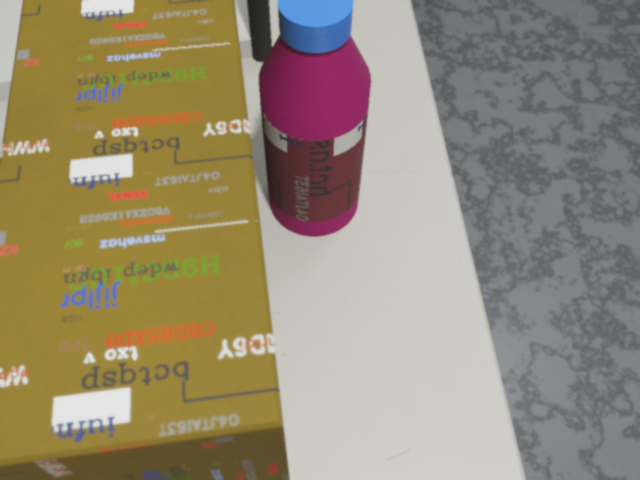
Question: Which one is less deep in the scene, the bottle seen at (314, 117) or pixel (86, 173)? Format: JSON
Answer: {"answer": "pixel (86, 173)"}

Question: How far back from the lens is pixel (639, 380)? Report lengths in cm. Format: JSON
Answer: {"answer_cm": 115.6}

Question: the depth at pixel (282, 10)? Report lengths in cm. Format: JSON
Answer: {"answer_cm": 25.8}

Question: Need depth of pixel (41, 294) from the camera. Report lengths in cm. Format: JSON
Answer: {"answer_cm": 12.7}

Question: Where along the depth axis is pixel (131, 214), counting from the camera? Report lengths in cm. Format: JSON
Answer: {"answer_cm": 13.7}

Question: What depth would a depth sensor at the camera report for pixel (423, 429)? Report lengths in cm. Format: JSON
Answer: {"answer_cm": 30.6}

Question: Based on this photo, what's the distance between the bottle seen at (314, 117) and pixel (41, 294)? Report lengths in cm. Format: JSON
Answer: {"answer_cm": 17.4}

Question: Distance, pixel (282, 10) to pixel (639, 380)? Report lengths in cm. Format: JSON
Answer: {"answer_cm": 111.7}

